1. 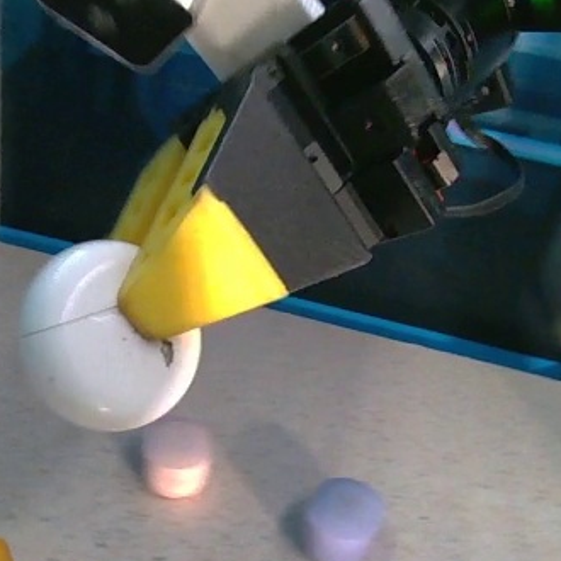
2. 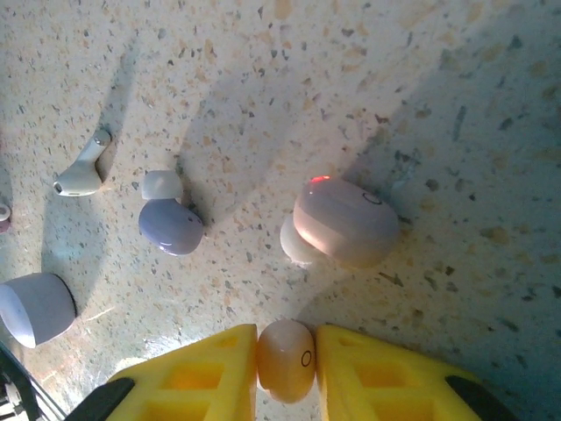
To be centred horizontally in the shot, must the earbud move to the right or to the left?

Right.

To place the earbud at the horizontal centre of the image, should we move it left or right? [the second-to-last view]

Right.

